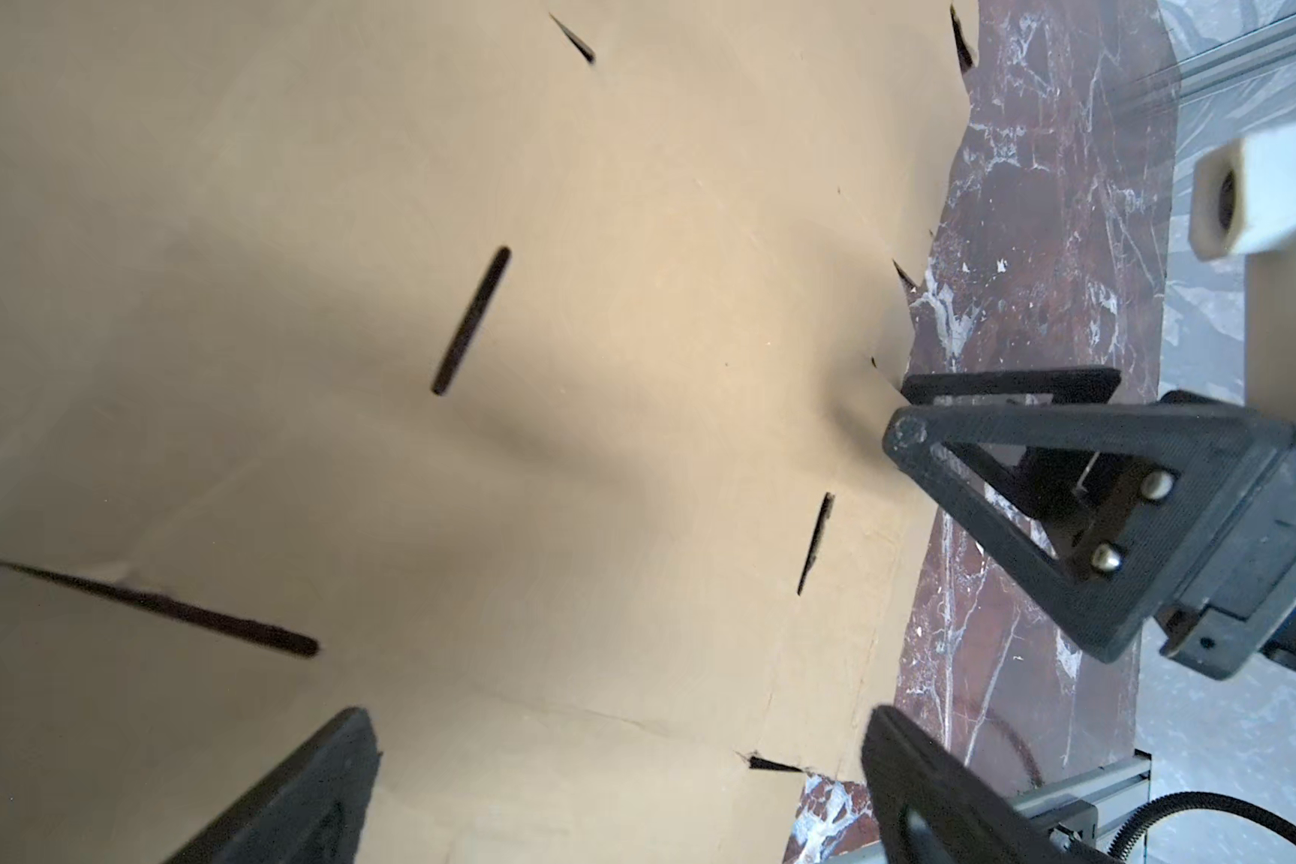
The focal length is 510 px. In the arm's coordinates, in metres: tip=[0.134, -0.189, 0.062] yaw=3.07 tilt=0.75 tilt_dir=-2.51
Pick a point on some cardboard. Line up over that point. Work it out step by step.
Cardboard: at (218, 198)
Spot straight below the gripper: (514, 647)
Offset right in the image ≈ -0.061 m
Offset up in the image ≈ 0.096 m
Image right, in the arm's axes = (cos(yaw), sin(yaw)) = (cos(3.07), sin(3.07)) = (-0.997, 0.072)
Image up, in the arm's axes = (-sin(yaw), cos(yaw)) = (-0.072, -0.997)
Move = offset right × image right + offset up × image up = -0.061 × (-0.997, 0.072) + 0.096 × (-0.072, -0.997) = (0.054, -0.100) m
Target = tip + move = (0.134, -0.189) + (0.054, -0.100) = (0.188, -0.289) m
Distance to move = √(0.054² + (-0.100)²) = 0.114 m
Lined up to begin with (within 0.02 m)? 0.114 ≥ 0.02, so no
